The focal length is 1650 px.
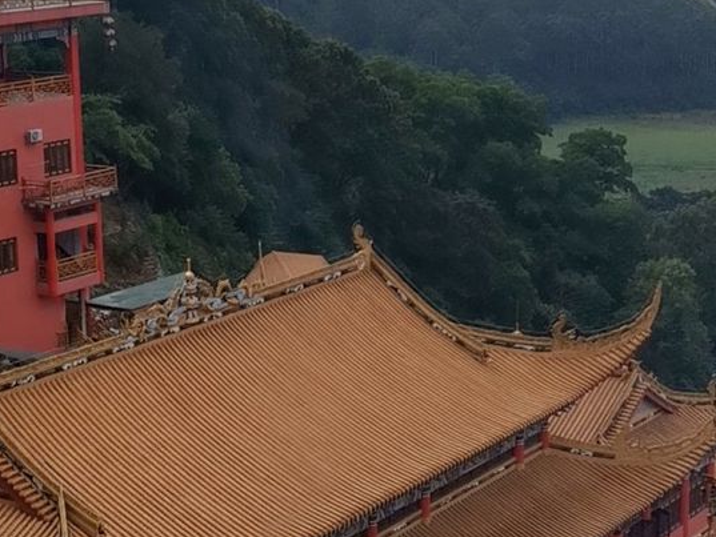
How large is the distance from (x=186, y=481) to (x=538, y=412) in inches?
347

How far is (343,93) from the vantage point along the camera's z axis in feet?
249

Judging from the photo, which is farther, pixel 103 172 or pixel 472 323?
pixel 472 323

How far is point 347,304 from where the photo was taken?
31582 mm

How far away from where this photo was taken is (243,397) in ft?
88.9

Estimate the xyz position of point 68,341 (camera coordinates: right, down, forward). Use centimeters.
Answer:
(-823, 210, 4660)

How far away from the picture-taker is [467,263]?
73.4m

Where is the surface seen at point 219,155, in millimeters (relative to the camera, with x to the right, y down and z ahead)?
(-5386, -4419, 64193)

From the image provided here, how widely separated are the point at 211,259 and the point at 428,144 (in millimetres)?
20413

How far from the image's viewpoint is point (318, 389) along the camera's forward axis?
93.4 ft

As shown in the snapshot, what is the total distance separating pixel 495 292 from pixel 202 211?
16.7 metres

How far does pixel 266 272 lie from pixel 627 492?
16342 millimetres

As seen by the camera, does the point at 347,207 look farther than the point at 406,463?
Yes

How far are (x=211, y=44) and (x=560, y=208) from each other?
64.3 ft

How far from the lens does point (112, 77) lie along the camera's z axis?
203ft

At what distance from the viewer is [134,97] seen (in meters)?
62.1

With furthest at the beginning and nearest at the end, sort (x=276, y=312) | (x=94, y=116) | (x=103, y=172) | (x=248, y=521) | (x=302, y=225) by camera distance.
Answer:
(x=302, y=225) > (x=94, y=116) > (x=103, y=172) > (x=276, y=312) > (x=248, y=521)

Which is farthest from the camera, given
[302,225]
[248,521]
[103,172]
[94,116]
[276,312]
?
[302,225]

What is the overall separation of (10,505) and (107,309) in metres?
22.9

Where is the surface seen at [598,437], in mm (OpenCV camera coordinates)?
(5076, 3615, 36131)

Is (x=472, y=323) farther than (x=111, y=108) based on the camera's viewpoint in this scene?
Yes

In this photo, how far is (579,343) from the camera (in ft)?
110

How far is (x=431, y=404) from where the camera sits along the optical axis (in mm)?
29671
